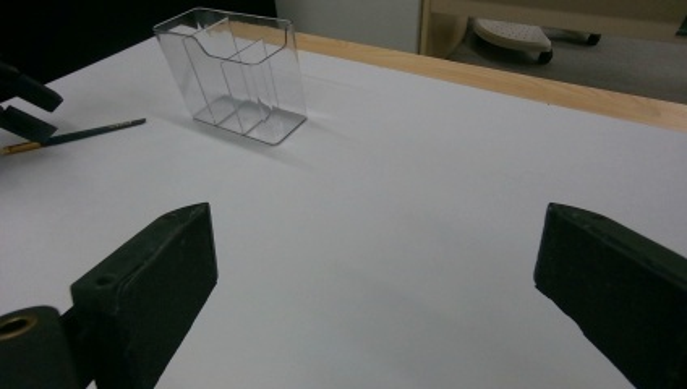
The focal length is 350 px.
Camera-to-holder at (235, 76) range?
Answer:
Approximately 308 mm.
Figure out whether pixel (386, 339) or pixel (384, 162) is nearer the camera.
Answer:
pixel (386, 339)
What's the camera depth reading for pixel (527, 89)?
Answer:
It's 426 mm away.
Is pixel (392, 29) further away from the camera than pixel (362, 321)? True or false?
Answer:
true
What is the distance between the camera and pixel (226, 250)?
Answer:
Pixel (226, 250) sits about 263 mm away.
